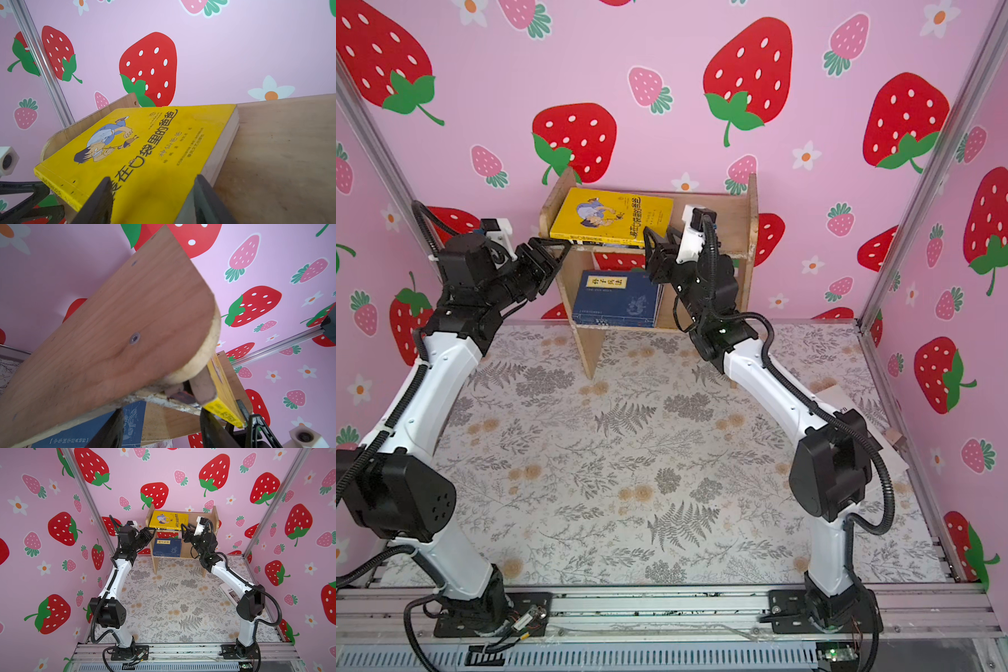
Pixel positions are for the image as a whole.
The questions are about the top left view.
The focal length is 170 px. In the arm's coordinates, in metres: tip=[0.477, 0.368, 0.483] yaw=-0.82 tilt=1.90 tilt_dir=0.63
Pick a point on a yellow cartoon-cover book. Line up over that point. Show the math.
Yellow cartoon-cover book: at (149, 151)
Going straight down, the gripper lands at: (158, 208)
Offset right in the image ≈ -0.003 m
Offset up in the image ≈ 0.052 m
Image right, in the arm's axes = (cos(yaw), sin(yaw)) = (cos(-0.82), sin(-0.82)) = (0.682, -0.731)
Image up, in the arm's axes = (-sin(yaw), cos(yaw)) = (0.731, 0.682)
Move = offset right * image right + offset up * image up = -0.003 * (0.682, -0.731) + 0.052 * (0.731, 0.682) = (0.036, 0.038) m
New position = tip + move = (0.477, 0.368) + (0.036, 0.038) = (0.513, 0.406) m
Length of the move = sqrt(0.036^2 + 0.038^2) = 0.052 m
Already lined up (within 0.02 m)? 0.052 >= 0.02, so no
